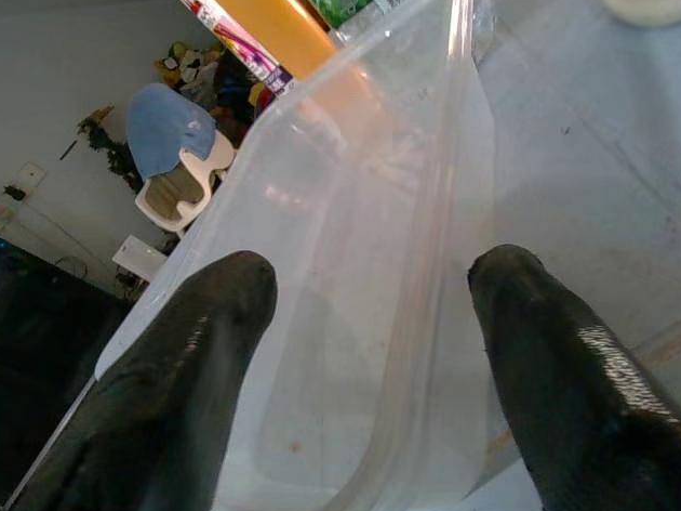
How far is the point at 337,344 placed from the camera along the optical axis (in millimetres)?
157

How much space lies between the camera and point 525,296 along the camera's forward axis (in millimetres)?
79

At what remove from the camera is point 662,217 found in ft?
0.337

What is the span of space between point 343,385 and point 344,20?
146mm

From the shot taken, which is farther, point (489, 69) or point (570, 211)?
point (489, 69)

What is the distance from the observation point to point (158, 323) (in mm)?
71

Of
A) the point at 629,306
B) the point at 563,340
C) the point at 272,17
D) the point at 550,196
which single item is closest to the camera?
the point at 563,340

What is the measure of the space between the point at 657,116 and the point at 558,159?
2.6cm

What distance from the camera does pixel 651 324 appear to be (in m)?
0.091

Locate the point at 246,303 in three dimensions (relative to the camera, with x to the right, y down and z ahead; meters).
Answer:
(-0.018, 0.009, 0.084)

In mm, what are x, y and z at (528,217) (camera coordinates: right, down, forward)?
(57, -12, 132)

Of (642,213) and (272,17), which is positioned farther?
(272,17)

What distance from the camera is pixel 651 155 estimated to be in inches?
4.45

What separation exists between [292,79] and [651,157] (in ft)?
0.696

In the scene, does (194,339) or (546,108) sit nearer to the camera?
(194,339)

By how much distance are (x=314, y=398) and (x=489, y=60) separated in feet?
0.519

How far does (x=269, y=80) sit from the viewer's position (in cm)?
27.6

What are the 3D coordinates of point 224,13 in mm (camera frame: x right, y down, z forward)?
(-67, -139, 251)

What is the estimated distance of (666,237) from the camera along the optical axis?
0.326 feet

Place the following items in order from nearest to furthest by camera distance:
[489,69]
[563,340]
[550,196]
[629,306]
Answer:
[563,340], [629,306], [550,196], [489,69]

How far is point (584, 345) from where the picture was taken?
64 mm

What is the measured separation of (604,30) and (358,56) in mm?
96
